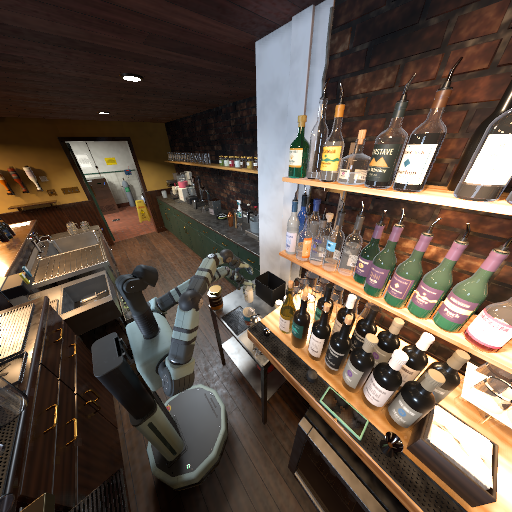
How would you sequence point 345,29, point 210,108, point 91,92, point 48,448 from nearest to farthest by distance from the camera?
1. point 345,29
2. point 48,448
3. point 91,92
4. point 210,108

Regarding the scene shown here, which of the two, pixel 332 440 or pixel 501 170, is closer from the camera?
pixel 501 170

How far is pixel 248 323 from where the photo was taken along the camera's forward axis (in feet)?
4.045

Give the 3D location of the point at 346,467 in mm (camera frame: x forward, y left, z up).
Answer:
(695, -343, -801)

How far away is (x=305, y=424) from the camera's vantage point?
80.4cm

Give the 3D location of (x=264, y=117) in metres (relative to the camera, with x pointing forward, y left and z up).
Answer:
(1.074, -0.050, 0.811)

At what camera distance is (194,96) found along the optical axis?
1961 millimetres

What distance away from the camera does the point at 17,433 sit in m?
0.638

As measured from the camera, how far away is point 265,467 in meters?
1.264

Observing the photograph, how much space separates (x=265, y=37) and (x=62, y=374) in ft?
6.869

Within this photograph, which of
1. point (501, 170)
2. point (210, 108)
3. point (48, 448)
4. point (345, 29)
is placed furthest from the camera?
point (210, 108)

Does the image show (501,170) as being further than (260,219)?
No

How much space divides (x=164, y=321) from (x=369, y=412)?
0.918m

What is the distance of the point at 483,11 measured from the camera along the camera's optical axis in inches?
18.46

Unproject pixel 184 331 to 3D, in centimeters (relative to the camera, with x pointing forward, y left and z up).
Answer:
(67.9, 26.5, -28.0)

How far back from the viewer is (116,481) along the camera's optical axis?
28.49 inches

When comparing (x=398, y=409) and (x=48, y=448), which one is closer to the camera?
(x=398, y=409)

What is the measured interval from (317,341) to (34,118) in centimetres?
504.8

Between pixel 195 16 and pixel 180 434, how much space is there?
2.239m

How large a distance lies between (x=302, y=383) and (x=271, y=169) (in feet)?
3.809

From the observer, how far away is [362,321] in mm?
758

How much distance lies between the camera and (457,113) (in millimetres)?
554

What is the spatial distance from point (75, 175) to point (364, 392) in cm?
511.5
